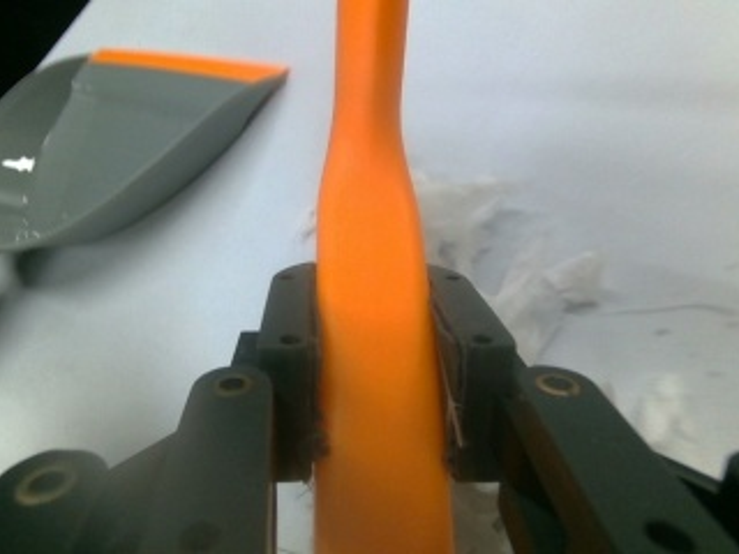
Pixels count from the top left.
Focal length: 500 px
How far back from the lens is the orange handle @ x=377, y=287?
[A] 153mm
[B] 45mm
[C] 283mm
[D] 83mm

D

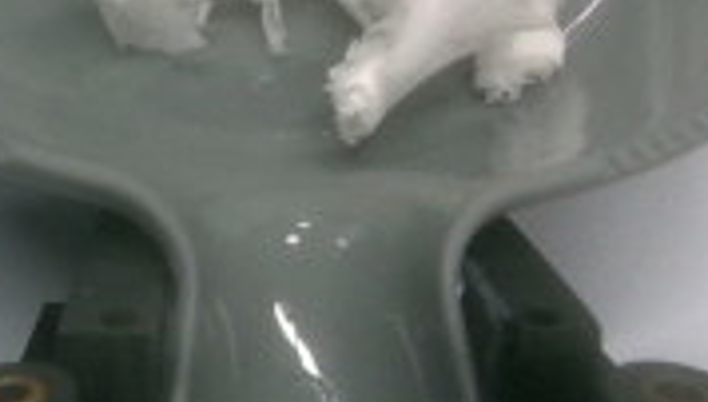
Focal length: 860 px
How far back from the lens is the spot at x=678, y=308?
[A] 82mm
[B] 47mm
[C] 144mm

C

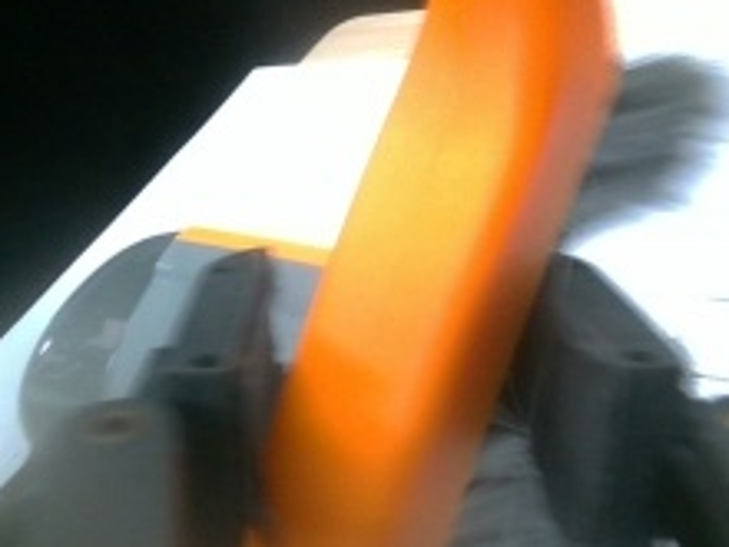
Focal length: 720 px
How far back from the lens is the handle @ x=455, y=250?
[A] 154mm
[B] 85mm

B

